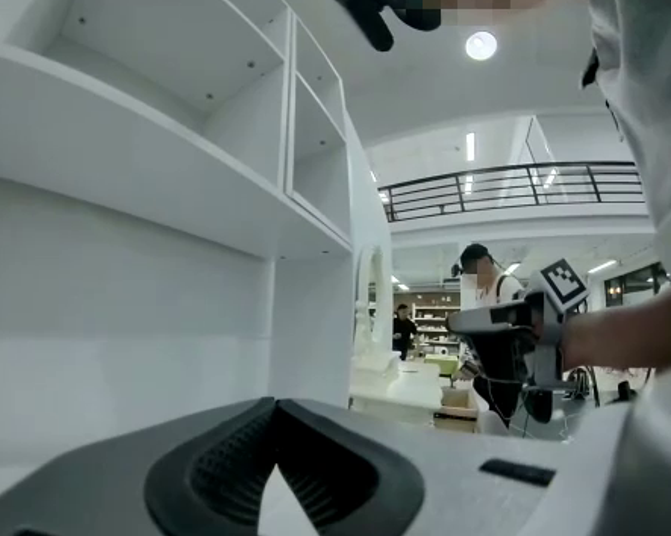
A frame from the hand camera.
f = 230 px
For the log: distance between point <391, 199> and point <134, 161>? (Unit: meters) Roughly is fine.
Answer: 5.0
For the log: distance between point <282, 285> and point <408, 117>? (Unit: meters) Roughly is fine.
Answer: 5.3
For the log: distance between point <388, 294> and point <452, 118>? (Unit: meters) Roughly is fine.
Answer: 4.5
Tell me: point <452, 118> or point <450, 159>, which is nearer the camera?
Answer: point <452, 118>
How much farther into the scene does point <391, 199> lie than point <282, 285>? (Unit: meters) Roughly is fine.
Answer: 4.2
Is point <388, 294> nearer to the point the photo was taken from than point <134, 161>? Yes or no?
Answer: No.
